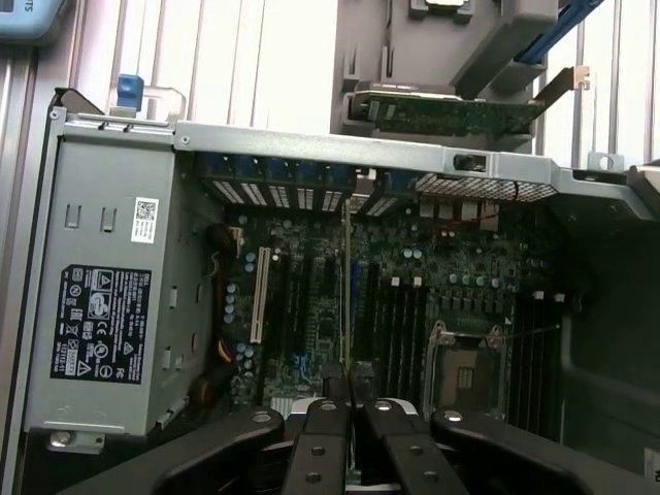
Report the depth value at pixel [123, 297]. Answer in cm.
22.9
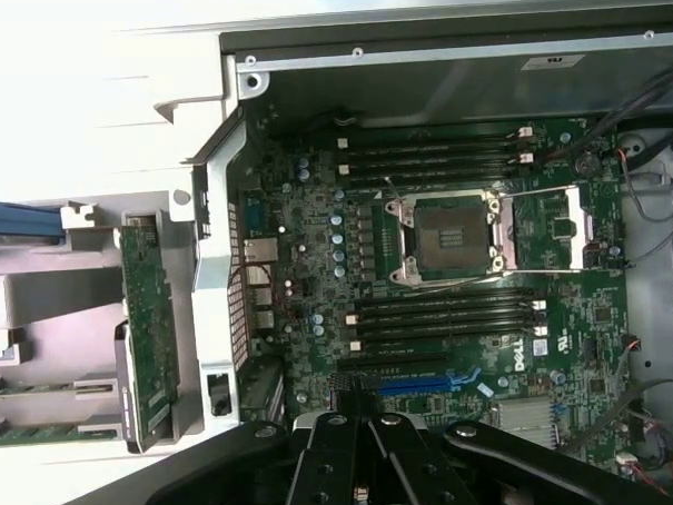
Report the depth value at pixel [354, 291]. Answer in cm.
35.4
